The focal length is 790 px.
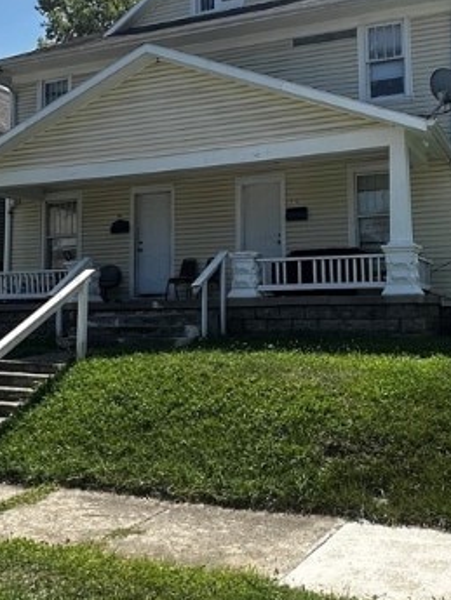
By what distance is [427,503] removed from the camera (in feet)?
20.5

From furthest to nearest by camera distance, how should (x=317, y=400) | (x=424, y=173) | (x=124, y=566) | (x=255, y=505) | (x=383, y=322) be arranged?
(x=424, y=173)
(x=383, y=322)
(x=317, y=400)
(x=255, y=505)
(x=124, y=566)

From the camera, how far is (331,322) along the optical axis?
12058 mm

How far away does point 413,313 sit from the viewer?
11.5 metres

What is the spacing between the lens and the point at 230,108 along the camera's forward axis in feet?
42.8

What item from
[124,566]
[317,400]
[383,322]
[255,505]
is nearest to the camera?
[124,566]

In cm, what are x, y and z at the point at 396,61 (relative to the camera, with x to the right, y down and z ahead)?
(315, -441, 1415)

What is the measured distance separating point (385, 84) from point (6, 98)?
17744 millimetres

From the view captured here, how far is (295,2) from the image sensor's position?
50.0ft

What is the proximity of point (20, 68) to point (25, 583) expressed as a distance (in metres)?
14.9

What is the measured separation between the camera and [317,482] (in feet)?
22.2

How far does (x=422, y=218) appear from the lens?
548 inches

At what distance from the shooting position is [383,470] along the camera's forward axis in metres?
6.76

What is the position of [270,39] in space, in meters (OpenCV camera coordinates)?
(0.90, -5.19, 15.20)

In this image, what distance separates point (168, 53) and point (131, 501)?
8.79 meters

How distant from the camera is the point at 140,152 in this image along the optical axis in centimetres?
1392

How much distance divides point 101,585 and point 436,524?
264 cm

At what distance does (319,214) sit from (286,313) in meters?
3.00

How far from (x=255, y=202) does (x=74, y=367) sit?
6.33 meters

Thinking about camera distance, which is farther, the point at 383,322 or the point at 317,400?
the point at 383,322

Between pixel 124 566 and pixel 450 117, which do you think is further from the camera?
pixel 450 117

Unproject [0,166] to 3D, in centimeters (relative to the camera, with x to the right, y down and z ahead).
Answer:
(-433, -260, 1511)

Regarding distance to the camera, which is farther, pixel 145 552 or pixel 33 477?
pixel 33 477
